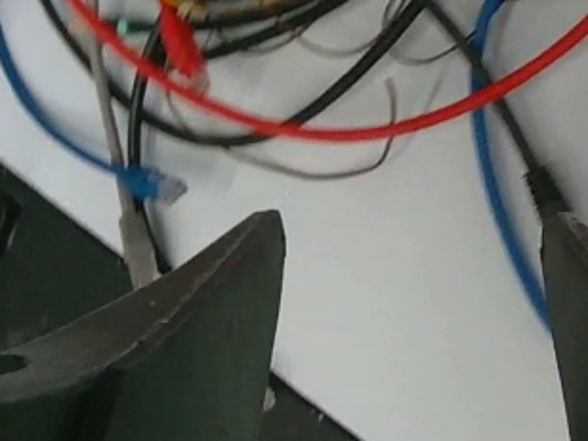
Farther one, pixel (527, 331) or pixel (79, 60)?
=> pixel (79, 60)
Tell me the distance from the camera to pixel (420, 155). (in cm) Round it. Leave out the unit.
=> 32
Between pixel (361, 325) and pixel (230, 378), what's closest to the camera?
=> pixel (230, 378)
Work out how far pixel (420, 155) is from pixel (361, 325). (in cm) Round it. Leave out the unit.
=> 8
